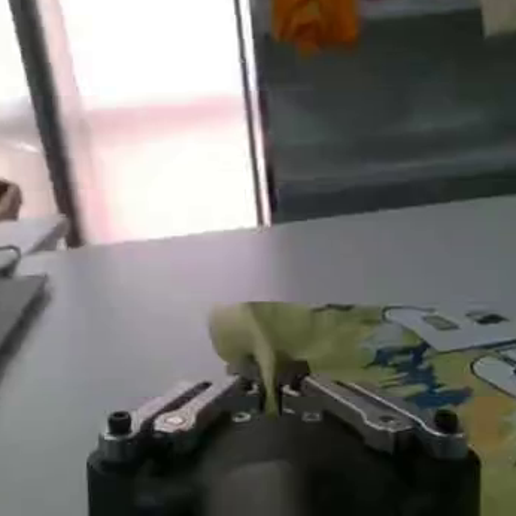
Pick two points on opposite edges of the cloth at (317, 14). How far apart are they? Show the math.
Real span ≈ 18.4 cm
Edges: (272, 14), (358, 14)
Apparent span = 358 - 272 = 86 px
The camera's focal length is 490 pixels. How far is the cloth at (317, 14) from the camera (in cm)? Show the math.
Depth = focal length × real span / apparent span = 490 × 18.4 / 86 = 104.8 cm
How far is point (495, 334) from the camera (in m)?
0.324
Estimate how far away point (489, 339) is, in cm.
32.1
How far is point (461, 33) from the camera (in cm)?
140.2
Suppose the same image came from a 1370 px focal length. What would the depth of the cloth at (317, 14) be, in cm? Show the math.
Depth = focal length × real span / apparent span = 1370 × 18.4 / 86 = 293.1 cm
